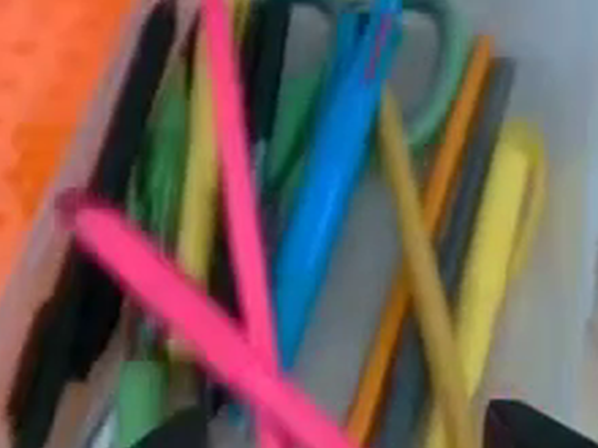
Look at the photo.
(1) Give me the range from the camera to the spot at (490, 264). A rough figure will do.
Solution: 23cm
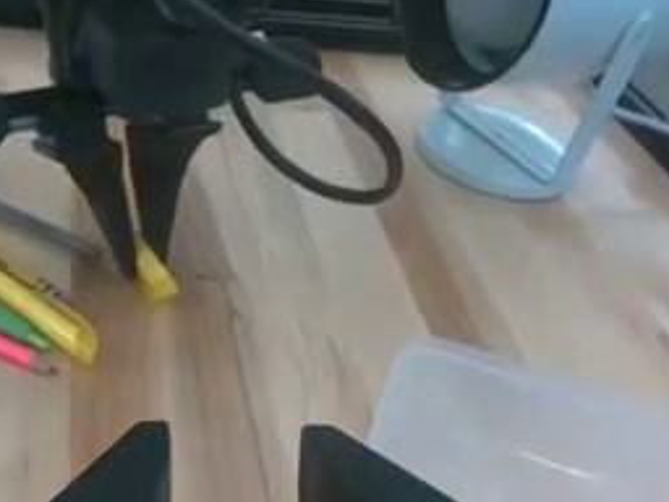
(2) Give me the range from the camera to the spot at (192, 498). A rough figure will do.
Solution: 32cm
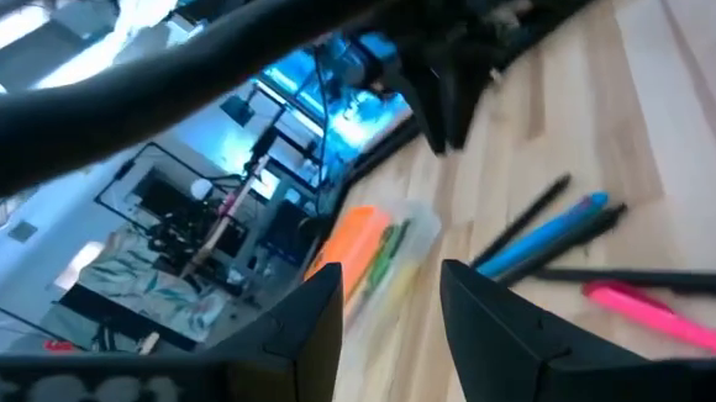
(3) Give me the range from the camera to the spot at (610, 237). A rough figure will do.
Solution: 28cm
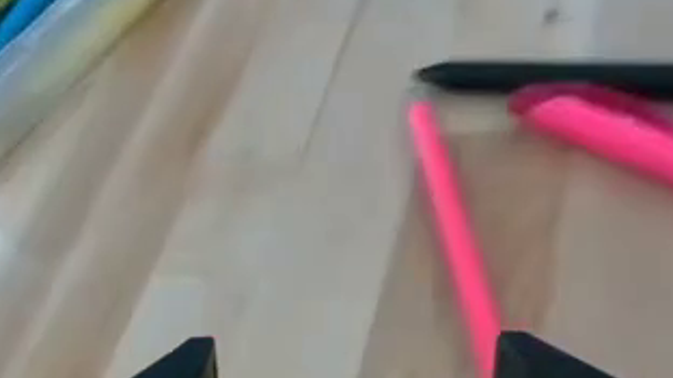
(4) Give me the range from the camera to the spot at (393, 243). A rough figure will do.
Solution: 21cm
